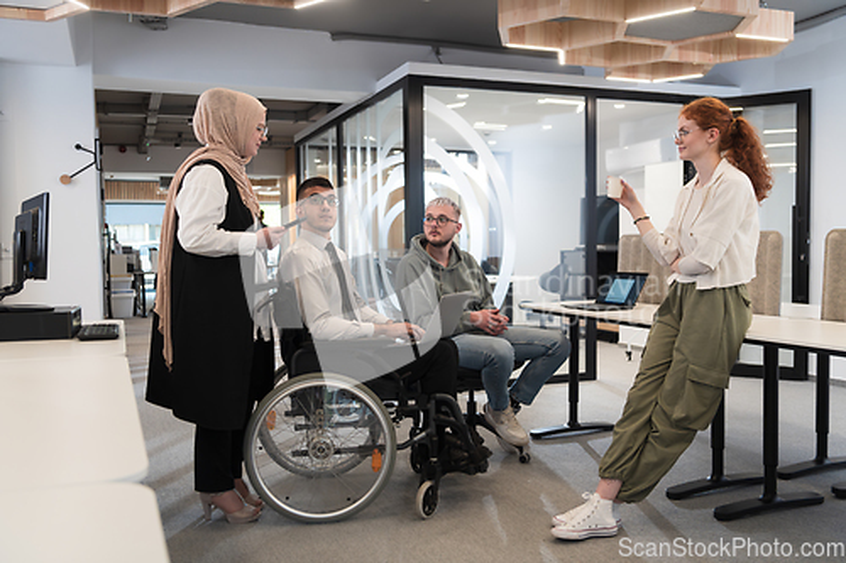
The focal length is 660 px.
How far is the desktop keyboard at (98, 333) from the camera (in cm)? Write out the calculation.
Opposite edges: (77, 332), (120, 331)
Real size: about 15.2 cm
Size in pixels = sqrt((120 - 77)^2 + (332 - 331)^2) = 43 px
Depth = focal length * real size / size in pixels = 660 * 15.2 / 43 = 233.3 cm
